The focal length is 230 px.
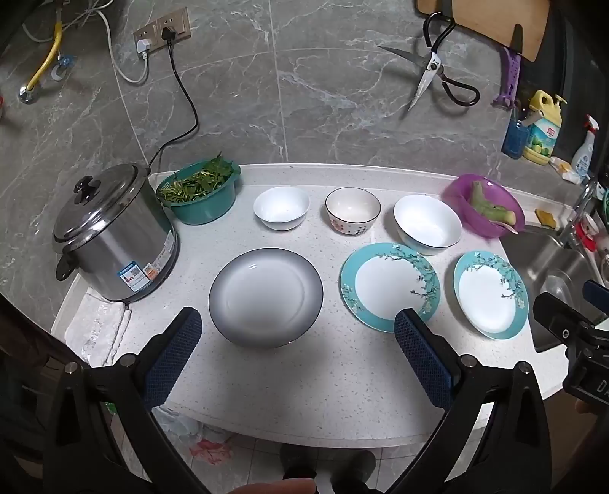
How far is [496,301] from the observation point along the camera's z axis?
306 mm

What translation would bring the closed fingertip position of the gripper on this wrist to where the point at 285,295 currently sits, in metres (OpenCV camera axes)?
(-0.021, 0.043, 0.246)

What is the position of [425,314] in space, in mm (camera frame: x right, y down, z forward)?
(198, 105, 318)

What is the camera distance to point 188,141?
1.570 ft

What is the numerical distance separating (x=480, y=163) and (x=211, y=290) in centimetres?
66.4

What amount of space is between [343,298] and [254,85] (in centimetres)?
43.0

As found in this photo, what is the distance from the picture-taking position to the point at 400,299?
34.4 cm

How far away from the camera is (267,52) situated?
317 mm

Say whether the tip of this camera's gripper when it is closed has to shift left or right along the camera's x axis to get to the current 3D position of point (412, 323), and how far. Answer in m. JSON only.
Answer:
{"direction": "right", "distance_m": 0.047}

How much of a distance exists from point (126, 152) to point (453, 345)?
861mm

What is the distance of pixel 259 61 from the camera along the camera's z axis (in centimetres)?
33.4

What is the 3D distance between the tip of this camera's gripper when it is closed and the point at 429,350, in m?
0.078

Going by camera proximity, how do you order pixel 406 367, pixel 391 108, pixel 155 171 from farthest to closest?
1. pixel 155 171
2. pixel 391 108
3. pixel 406 367

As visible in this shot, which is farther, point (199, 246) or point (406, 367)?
point (199, 246)

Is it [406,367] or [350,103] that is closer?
[406,367]

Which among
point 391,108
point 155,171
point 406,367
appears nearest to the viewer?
point 406,367

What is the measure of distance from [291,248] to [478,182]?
17.62 inches

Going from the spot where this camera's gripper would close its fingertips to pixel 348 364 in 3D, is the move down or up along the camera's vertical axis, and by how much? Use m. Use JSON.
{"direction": "down", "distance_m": 0.131}

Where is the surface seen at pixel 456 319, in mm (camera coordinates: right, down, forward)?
(257, 117, 305)

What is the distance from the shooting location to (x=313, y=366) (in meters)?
0.302

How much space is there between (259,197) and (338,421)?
438mm

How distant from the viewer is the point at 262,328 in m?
0.346

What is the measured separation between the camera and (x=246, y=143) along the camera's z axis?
483mm

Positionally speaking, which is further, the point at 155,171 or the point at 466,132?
the point at 155,171

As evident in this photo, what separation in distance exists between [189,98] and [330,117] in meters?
0.306

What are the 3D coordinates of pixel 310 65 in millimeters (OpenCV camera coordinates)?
(21, -337, 339)

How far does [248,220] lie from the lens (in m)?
0.489
